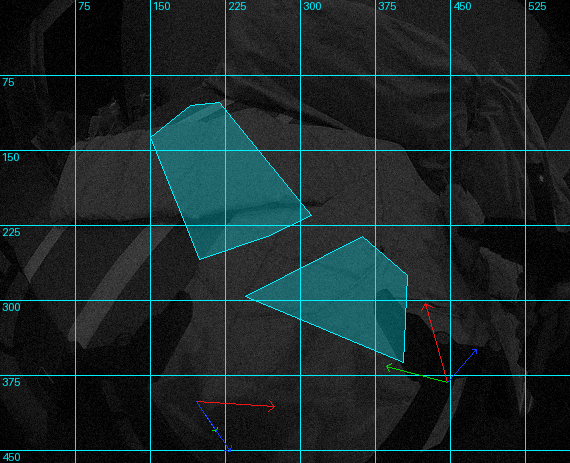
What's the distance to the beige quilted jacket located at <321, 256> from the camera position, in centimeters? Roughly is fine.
Seen from the camera, the beige quilted jacket located at <321, 256> lies at a depth of 19 cm.
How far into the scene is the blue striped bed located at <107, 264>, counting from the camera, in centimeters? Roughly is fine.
Relative to the camera, the blue striped bed located at <107, 264> sits at a depth of 17 cm.
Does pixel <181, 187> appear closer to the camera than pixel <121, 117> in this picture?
yep
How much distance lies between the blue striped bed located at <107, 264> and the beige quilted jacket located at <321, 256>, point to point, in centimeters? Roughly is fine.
The distance from the blue striped bed located at <107, 264> to the beige quilted jacket located at <321, 256> is 21 cm.
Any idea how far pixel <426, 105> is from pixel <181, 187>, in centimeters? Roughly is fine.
distance from pixel <426, 105> to pixel <181, 187> is roughly 46 cm
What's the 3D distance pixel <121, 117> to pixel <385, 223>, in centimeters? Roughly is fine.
In the real scene, pixel <121, 117> and pixel <385, 223> are separated by 92 cm, point to point.
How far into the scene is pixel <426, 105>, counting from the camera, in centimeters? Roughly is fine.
Measured from the camera, pixel <426, 105> is 31 cm away.
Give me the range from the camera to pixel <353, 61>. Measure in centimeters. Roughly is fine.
In this image, the depth of pixel <353, 61> is roughly 30 cm.
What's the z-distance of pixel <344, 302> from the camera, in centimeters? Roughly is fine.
Pixel <344, 302> is at a depth of 16 cm.
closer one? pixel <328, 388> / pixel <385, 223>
In the depth comparison of pixel <328, 388> and pixel <385, 223>, the closer one is pixel <328, 388>.
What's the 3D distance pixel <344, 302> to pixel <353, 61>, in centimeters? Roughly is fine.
Taking depth into account, pixel <344, 302> and pixel <353, 61> are 41 cm apart.
